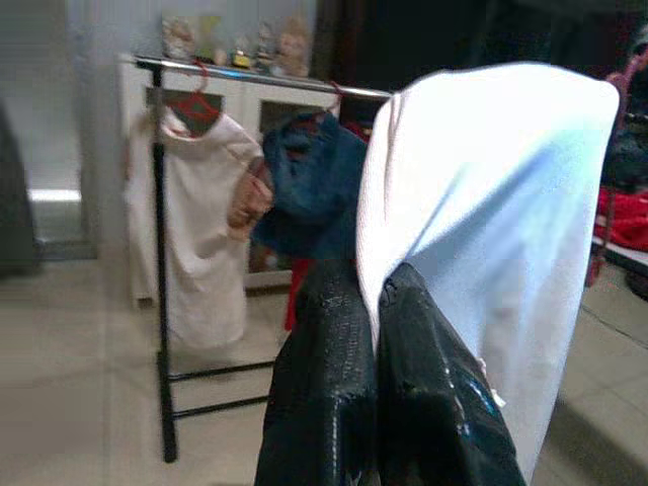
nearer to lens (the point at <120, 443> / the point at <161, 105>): The point at <161, 105>.
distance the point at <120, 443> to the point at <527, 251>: 112 cm.
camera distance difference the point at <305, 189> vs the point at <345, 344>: 91 cm.
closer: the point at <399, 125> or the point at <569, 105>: The point at <399, 125>.
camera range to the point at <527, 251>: 12 cm.
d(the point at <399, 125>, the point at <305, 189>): 89 cm.
